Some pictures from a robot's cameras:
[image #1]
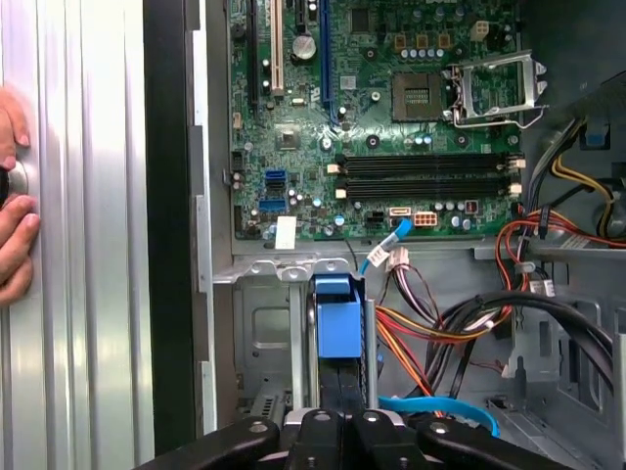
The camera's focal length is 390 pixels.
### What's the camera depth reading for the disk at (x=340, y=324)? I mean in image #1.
186 mm

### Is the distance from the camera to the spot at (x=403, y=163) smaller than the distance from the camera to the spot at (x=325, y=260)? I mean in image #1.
no

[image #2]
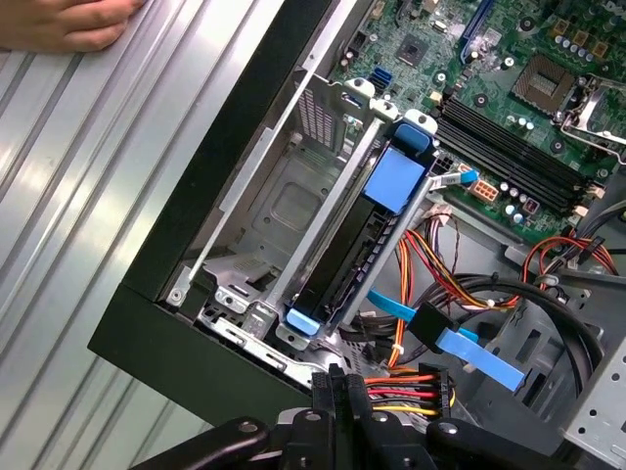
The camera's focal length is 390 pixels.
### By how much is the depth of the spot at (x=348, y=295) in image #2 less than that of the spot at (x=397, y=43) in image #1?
121 mm

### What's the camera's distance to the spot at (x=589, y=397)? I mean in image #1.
257 mm

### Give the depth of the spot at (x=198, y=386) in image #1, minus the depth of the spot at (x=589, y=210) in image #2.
-153 mm

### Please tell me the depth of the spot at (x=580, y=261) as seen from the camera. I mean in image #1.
251 mm

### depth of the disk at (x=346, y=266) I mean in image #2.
193 mm

